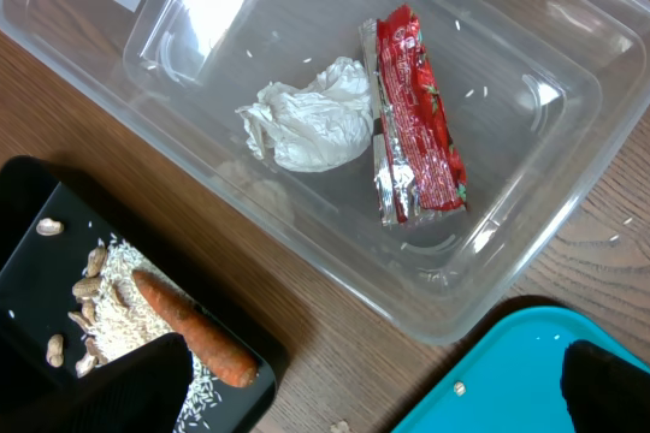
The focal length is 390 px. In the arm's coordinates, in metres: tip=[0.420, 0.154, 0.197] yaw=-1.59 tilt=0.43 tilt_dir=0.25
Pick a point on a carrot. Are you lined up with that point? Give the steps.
Carrot: at (225, 356)
Spot straight below the gripper: (408, 252)
Offset right in the picture ≈ -0.133 m
Offset up in the picture ≈ -0.080 m
Picture right, in the arm's axes = (cos(yaw), sin(yaw)) = (cos(-1.59), sin(-1.59)) = (-0.019, -1.000)
Picture up, in the arm's axes = (-sin(yaw), cos(yaw)) = (1.000, -0.019)
Move = offset right × picture right + offset up × picture up = -0.133 × (-0.019, -1.000) + (-0.080) × (1.000, -0.019) = (-0.077, 0.135) m
Goal = tip + move = (0.420, 0.154) + (-0.077, 0.135) = (0.343, 0.289) m
Length of the move = √((-0.077)² + 0.135²) = 0.155 m
Lined up (within 0.02 m)? 0.155 ≥ 0.02, so no
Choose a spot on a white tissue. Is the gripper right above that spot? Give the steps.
White tissue: at (311, 122)
Spot straight below the gripper: (408, 252)
Offset right in the picture ≈ -0.061 m
Offset up in the picture ≈ 0.087 m
Picture right, in the arm's axes = (cos(yaw), sin(yaw)) = (cos(-1.59), sin(-1.59)) = (-0.019, -1.000)
Picture up, in the arm's axes = (-sin(yaw), cos(yaw)) = (1.000, -0.019)
Move = offset right × picture right + offset up × picture up = -0.061 × (-0.019, -1.000) + 0.087 × (1.000, -0.019) = (0.088, 0.059) m
Goal = tip + move = (0.420, 0.154) + (0.088, 0.059) = (0.508, 0.213) m
Length of the move = √(0.088² + 0.059²) = 0.106 m
Lined up (within 0.02 m)? 0.106 ≥ 0.02, so no
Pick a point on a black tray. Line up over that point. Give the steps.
Black tray: at (37, 262)
Spot straight below the gripper: (408, 252)
Offset right in the picture ≈ -0.319 m
Offset up in the picture ≈ -0.019 m
Picture right, in the arm's axes = (cos(yaw), sin(yaw)) = (cos(-1.59), sin(-1.59)) = (-0.019, -1.000)
Picture up, in the arm's axes = (-sin(yaw), cos(yaw)) = (1.000, -0.019)
Move = offset right × picture right + offset up × picture up = -0.319 × (-0.019, -1.000) + (-0.019) × (1.000, -0.019) = (-0.013, 0.319) m
Goal = tip + move = (0.420, 0.154) + (-0.013, 0.319) = (0.407, 0.473) m
Length of the move = √((-0.013)² + 0.319²) = 0.319 m
Lined up before the move (within 0.02 m)? 0.319 ≥ 0.02, so no
